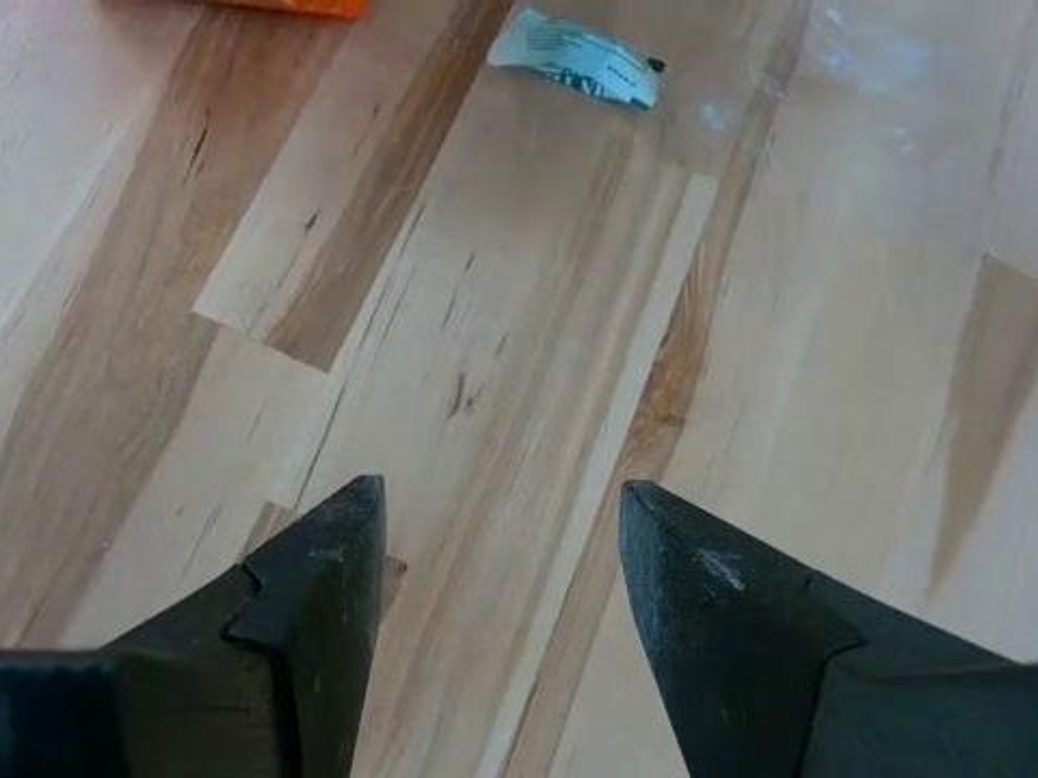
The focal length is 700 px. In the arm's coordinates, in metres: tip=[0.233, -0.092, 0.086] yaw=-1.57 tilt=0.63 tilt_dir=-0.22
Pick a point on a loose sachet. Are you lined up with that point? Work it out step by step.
Loose sachet: at (574, 61)
Going straight down, the gripper lands at: (438, 547)
Error right in the picture ≈ 0.043 m
Error up in the picture ≈ 0.154 m
Picture right, in the arm's axes = (cos(yaw), sin(yaw)) = (cos(-1.57), sin(-1.57)) = (0.001, -1.000)
Picture up, in the arm's axes = (-sin(yaw), cos(yaw)) = (1.000, 0.001)
Move = error right · picture right + error up · picture up = 0.043 · (0.001, -1.000) + 0.154 · (1.000, 0.001) = (0.154, -0.043) m
Target = tip + move = (0.233, -0.092) + (0.154, -0.043) = (0.387, -0.135) m
Length of the move = √(0.154² + (-0.043)²) = 0.160 m
Lined up (within 0.02 m)? 0.160 ≥ 0.02, so no
